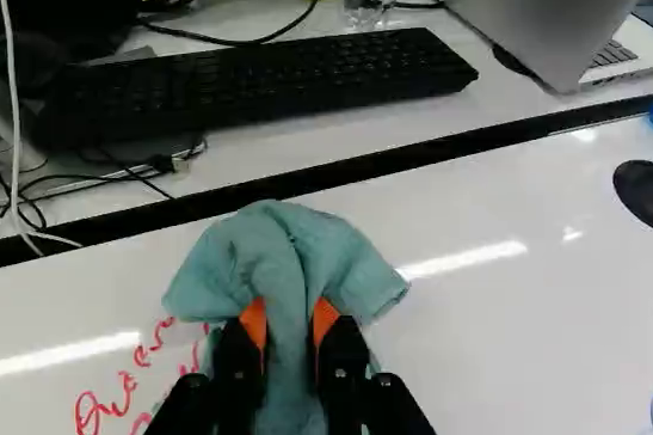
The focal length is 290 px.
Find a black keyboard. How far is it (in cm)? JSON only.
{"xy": [265, 87], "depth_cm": 28.0}
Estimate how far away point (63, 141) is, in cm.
25.9
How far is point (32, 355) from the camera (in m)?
0.205
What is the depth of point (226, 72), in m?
0.295
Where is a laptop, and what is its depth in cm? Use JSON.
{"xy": [550, 16], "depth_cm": 27.7}
